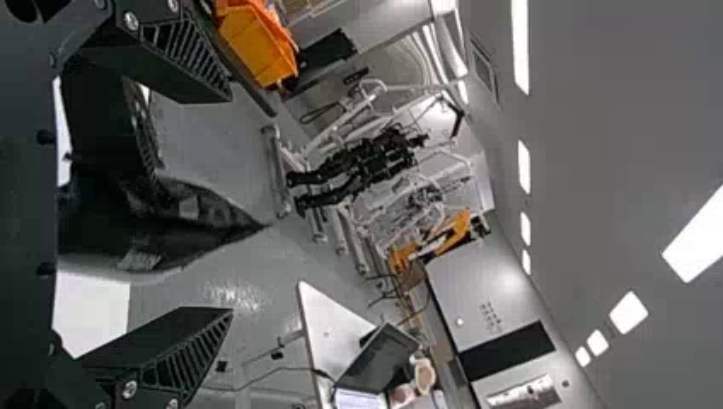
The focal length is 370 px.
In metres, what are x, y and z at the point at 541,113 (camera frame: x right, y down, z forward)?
(2.048, -1.055, 4.337)

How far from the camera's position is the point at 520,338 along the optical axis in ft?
25.574

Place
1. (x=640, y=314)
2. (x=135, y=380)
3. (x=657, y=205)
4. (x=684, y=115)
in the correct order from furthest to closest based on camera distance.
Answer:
(x=640, y=314) → (x=657, y=205) → (x=684, y=115) → (x=135, y=380)

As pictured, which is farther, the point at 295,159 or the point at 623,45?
the point at 295,159

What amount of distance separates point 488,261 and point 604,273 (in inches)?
144.62

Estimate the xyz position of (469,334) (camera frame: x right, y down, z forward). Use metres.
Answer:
(2.217, 2.864, 7.990)

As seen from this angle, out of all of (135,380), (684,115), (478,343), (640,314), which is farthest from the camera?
(478,343)

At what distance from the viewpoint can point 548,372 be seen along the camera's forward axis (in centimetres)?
751.7

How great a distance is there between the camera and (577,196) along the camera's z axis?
14.501 feet

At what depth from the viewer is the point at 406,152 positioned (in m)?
3.226

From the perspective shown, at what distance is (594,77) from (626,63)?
0.436 metres

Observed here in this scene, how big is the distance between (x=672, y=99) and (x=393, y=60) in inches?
154.86

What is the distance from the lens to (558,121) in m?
4.007

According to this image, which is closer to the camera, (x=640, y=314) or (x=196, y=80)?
(x=196, y=80)

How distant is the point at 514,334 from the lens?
25.681 feet

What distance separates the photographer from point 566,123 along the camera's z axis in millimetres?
3858

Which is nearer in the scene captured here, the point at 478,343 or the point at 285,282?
the point at 285,282

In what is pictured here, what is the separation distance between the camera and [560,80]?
11.826 ft

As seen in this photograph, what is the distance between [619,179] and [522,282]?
205.58 inches

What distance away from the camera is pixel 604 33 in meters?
2.729

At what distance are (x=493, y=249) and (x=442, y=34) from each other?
4.950 metres

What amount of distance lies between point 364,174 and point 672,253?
8.685 ft

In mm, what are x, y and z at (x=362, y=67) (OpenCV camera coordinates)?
(-73, -1998, 5445)
